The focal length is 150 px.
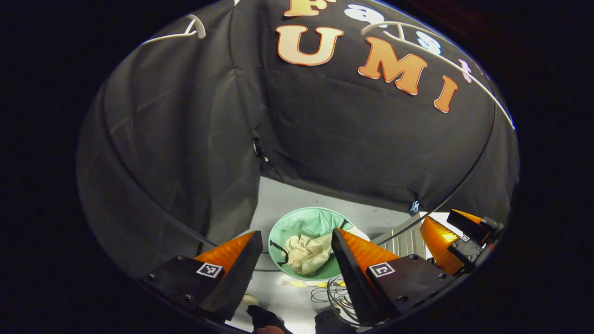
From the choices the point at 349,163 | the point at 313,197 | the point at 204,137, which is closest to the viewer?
the point at 204,137

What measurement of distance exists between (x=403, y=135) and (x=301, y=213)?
785 mm

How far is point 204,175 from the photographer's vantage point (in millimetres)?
691

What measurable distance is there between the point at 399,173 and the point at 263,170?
1.071 metres

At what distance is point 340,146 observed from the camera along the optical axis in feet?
2.968

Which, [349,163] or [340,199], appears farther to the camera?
[340,199]

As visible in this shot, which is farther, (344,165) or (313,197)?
(313,197)

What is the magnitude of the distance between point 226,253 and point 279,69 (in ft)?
2.777

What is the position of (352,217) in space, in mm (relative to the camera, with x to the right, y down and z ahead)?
(466, 453, 1124)

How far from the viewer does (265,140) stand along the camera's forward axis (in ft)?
3.313

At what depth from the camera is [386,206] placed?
1201mm

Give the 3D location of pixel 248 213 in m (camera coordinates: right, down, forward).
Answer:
(-0.341, 0.349, 0.970)

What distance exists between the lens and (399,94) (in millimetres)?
553

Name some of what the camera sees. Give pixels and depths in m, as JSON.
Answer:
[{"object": "round green laundry hamper", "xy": [297, 227], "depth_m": 0.720}, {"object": "cream garment", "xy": [308, 252], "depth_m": 0.688}]

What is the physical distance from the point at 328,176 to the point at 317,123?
0.498 meters

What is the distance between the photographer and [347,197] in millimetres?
1205

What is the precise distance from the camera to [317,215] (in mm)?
692

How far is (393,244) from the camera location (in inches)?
24.41
